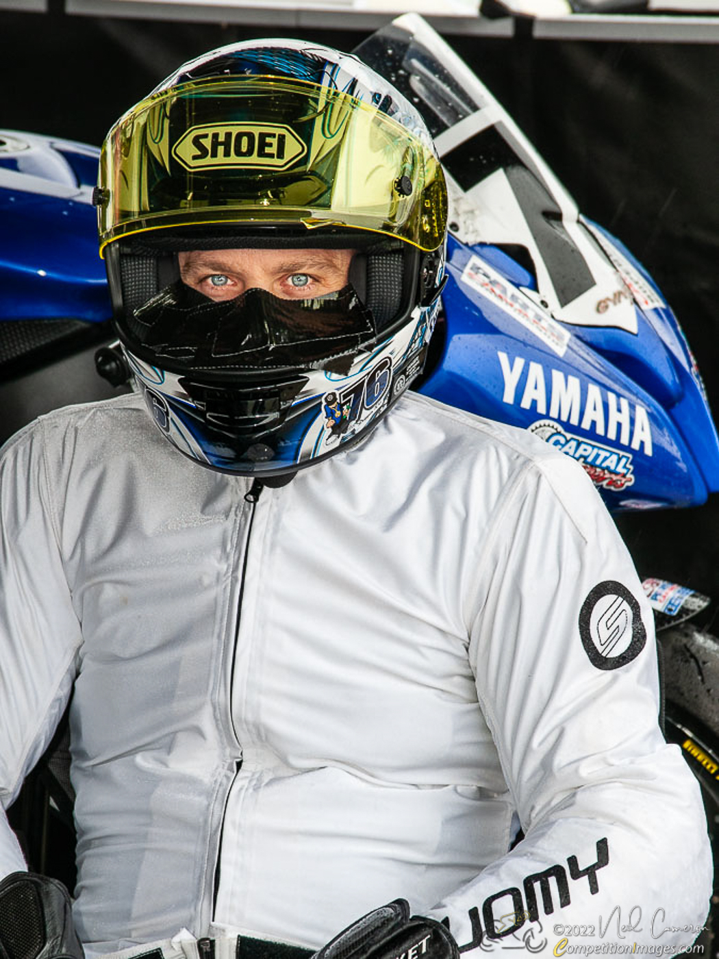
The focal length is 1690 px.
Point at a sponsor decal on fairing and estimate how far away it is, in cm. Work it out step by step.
Pixel: (575, 402)
Edge pixels: (500, 367), (650, 434)
Span in pixels = √((650 − 500)² + (434 − 367)²) = 164 px
Real span ≈ 14.8 cm
Distance from the camera = focal length × real span ÷ span in pixels = 1690 × 14.8 ÷ 164 = 152.5 cm
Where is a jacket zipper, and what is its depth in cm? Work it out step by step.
Pixel: (244, 570)
Edge pixels: (209, 958), (255, 479)
Span in pixels = √((255 − 209)² + (958 − 479)²) = 481 px
Real span ≈ 39.2 cm
Distance from the camera = focal length × real span ÷ span in pixels = 1690 × 39.2 ÷ 481 = 137.7 cm
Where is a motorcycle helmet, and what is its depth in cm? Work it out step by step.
Pixel: (271, 196)
Edge pixels: (263, 477), (275, 40)
Span in pixels = √((275 − 263)² + (477 − 40)²) = 437 px
Real span ≈ 35.4 cm
Distance from the camera = focal length × real span ÷ span in pixels = 1690 × 35.4 ÷ 437 = 136.9 cm
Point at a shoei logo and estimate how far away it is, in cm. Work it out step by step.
Pixel: (239, 146)
Edge pixels: (172, 148), (304, 145)
Span in pixels = √((304 − 172)² + (148 − 145)²) = 132 px
Real span ≈ 10.4 cm
Distance from the camera = focal length × real span ÷ span in pixels = 1690 × 10.4 ÷ 132 = 133.2 cm
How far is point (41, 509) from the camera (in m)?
1.441
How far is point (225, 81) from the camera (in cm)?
137.0
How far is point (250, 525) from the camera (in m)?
1.369
